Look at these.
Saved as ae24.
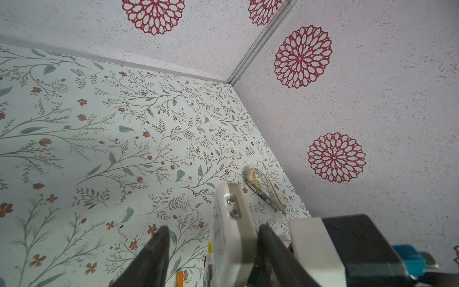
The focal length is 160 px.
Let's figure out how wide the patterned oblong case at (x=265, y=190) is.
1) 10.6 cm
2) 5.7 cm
2

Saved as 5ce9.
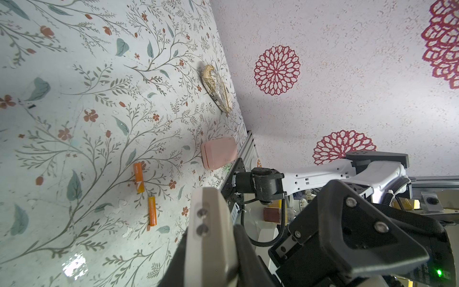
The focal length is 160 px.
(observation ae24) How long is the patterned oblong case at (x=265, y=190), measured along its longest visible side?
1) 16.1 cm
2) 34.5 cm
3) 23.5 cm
1

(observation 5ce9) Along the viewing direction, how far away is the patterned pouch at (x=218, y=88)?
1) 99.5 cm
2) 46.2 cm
2

